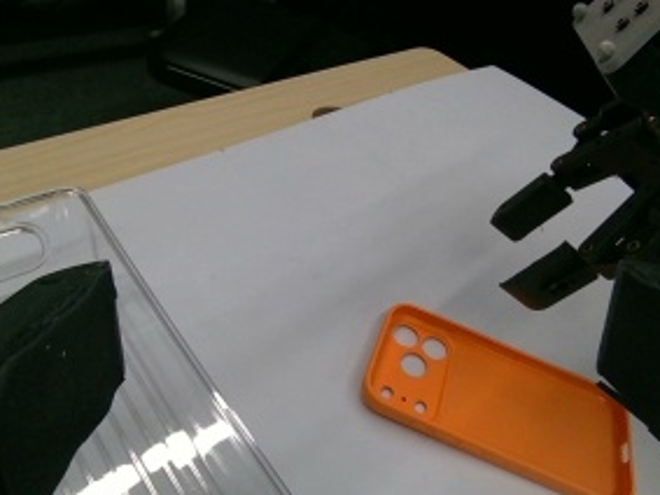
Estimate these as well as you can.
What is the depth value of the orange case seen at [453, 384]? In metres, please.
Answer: 0.297 metres
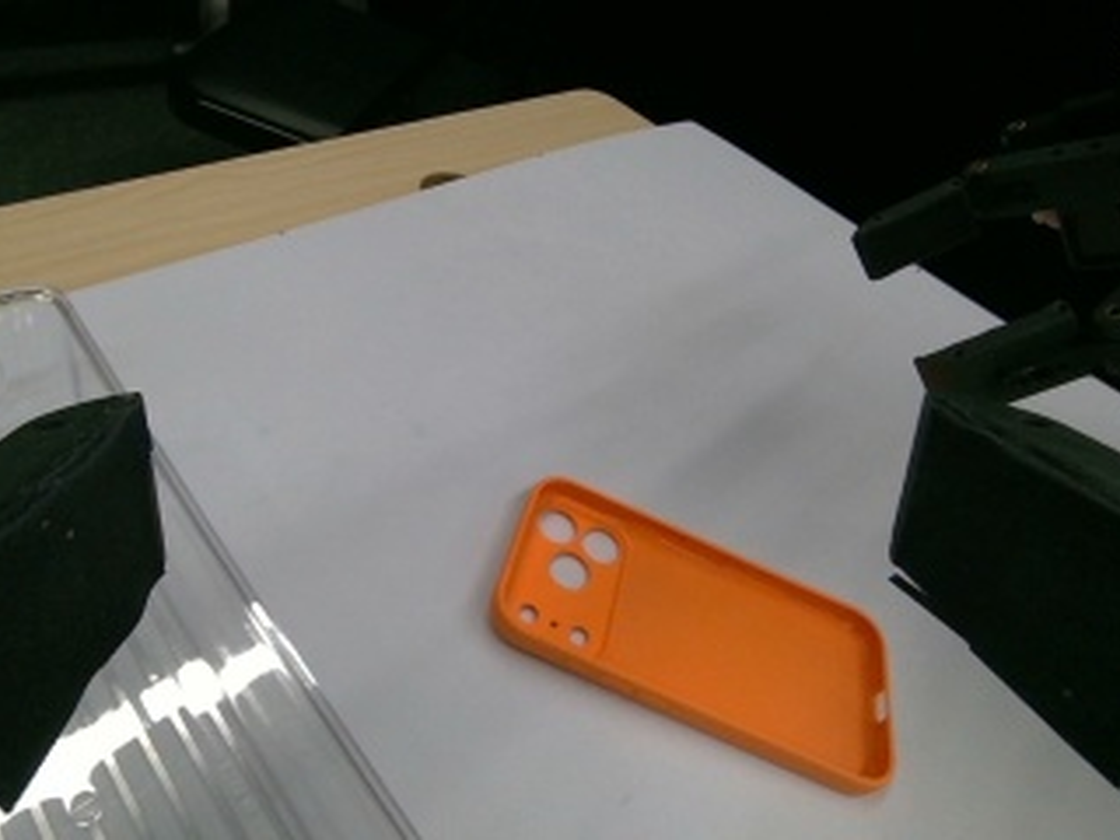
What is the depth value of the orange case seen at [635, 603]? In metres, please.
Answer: 0.294 metres
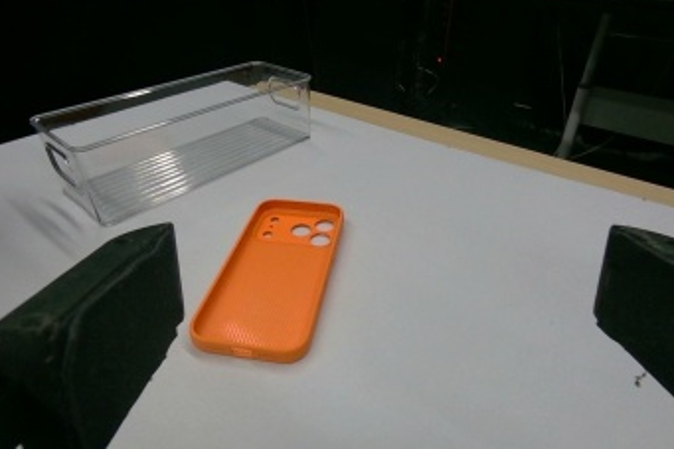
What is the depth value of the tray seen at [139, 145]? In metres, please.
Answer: 0.360 metres
